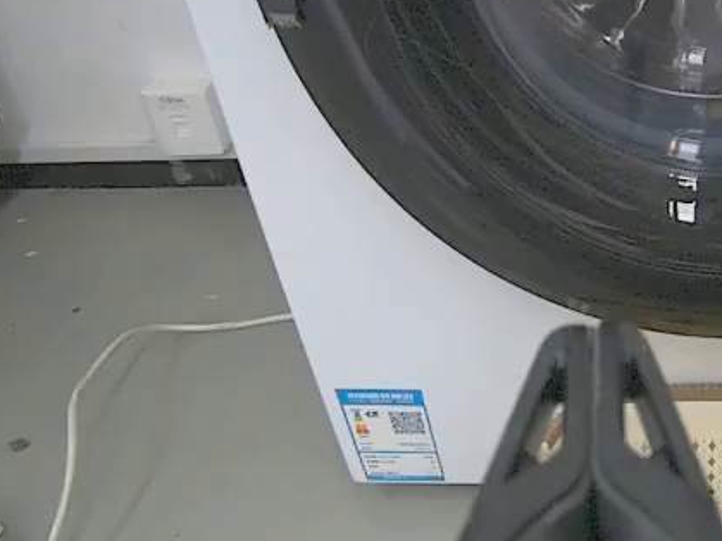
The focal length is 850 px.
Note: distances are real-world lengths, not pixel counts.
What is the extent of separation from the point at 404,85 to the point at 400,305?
18.5 centimetres

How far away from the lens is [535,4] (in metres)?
0.478

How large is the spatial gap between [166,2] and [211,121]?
0.514 feet

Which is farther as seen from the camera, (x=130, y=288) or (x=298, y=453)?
(x=130, y=288)

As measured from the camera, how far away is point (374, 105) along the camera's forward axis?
0.481 meters

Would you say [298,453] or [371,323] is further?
[298,453]

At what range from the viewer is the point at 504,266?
0.516 m

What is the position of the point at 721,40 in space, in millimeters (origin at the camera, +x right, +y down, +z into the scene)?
(204, -136, 463)

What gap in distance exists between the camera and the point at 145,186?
1.384 metres

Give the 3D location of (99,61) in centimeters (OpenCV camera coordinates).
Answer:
(-33.4, -27.7, 127.0)

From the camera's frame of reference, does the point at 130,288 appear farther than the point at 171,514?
Yes

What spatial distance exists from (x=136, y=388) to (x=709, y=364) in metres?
0.640

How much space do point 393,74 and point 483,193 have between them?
8.2 centimetres

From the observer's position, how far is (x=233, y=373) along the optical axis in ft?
3.182

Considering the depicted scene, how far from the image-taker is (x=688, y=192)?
47.3cm

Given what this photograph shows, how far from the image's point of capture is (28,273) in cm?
125.2

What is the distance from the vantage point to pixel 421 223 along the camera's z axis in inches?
20.56

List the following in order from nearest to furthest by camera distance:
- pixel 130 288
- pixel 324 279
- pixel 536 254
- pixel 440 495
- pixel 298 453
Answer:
pixel 536 254
pixel 324 279
pixel 440 495
pixel 298 453
pixel 130 288

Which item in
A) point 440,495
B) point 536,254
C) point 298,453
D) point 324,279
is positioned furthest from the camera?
point 298,453

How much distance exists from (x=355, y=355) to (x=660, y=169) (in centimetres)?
27.3

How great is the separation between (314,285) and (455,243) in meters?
0.133

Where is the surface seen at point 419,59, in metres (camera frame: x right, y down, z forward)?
(0.031, -0.113, 0.469)

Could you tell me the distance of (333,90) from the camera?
1.590 feet
